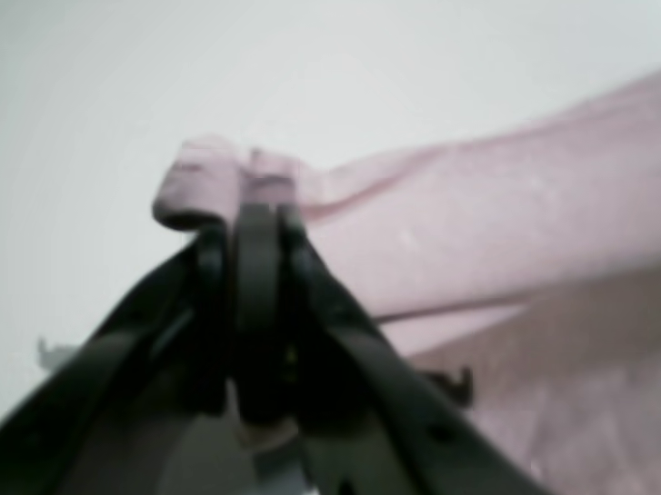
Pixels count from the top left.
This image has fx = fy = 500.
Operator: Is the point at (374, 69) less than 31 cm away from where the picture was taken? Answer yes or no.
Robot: Yes.
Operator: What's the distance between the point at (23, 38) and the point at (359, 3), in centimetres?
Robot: 16.9 cm.
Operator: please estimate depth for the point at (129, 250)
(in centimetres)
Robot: 22.2 cm.
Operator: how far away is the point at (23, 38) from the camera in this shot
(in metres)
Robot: 0.237 m.
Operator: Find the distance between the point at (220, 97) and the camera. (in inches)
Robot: 9.1 in.
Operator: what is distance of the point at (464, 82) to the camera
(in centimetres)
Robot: 22.3 cm.
